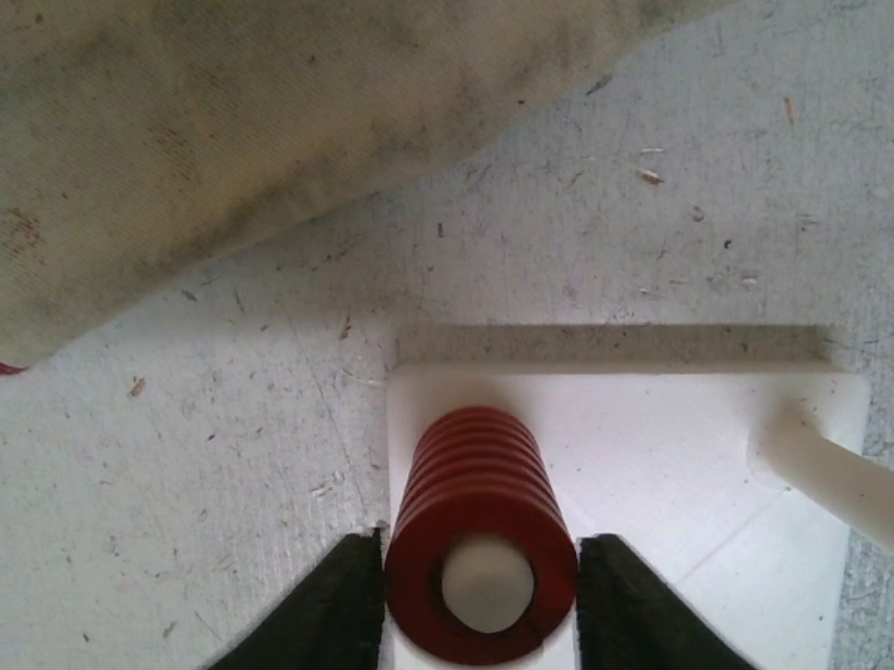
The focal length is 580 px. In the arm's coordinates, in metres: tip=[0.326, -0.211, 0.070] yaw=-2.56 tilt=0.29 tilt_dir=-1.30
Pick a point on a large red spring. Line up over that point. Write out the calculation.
Large red spring: at (477, 486)
Spot straight below the gripper: (488, 567)
Error right in the picture ≈ -0.002 m
Error up in the picture ≈ 0.016 m
Picture right, in the arm's axes = (cos(yaw), sin(yaw)) = (cos(-2.56), sin(-2.56)) = (-0.836, -0.549)
Picture up, in the arm's axes = (-sin(yaw), cos(yaw)) = (0.549, -0.836)
Move = error right × picture right + error up × picture up = -0.002 × (-0.836, -0.549) + 0.016 × (0.549, -0.836) = (0.010, -0.012) m
Target = tip + move = (0.326, -0.211) + (0.010, -0.012) = (0.336, -0.223) m
Length of the move = √(0.010² + (-0.012)²) = 0.016 m
Already lined up (within 0.02 m)? 0.016 < 0.02, so yes
